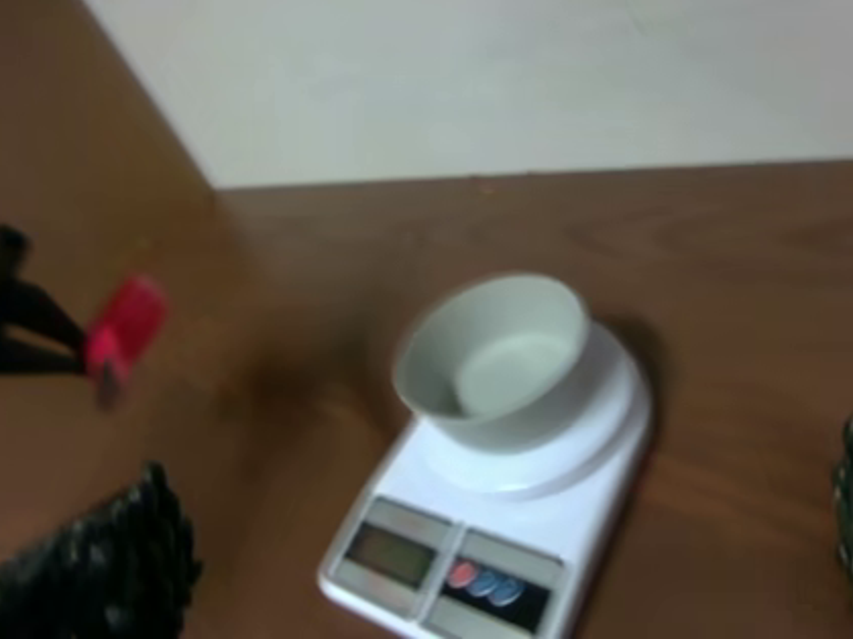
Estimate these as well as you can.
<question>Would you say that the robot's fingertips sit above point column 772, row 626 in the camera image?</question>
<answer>Yes.</answer>
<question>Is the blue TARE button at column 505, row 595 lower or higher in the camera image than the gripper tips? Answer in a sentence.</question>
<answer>In the camera image, the blue TARE button at column 505, row 595 appears lower than the gripper tips.</answer>
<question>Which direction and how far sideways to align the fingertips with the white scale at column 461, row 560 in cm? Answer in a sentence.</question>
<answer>Relative to the jaws, the side-to-side position of the white scale at column 461, row 560 is 1.6 cm left.</answer>
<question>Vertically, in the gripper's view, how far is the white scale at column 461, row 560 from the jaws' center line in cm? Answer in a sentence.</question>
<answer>The gripper's vertical error to the white scale at column 461, row 560, expressed in its own frame, is 22.2 cm down.</answer>
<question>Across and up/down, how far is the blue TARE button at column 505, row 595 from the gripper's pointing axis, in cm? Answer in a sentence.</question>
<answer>In the gripper frame, pointing the fingers straight at the blue TARE button at column 505, row 595 calls for a shift of 0.8 cm right and 21.9 cm down.</answer>
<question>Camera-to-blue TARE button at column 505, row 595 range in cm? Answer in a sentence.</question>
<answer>The distance between the lens and the blue TARE button at column 505, row 595 is 33.5 cm.</answer>
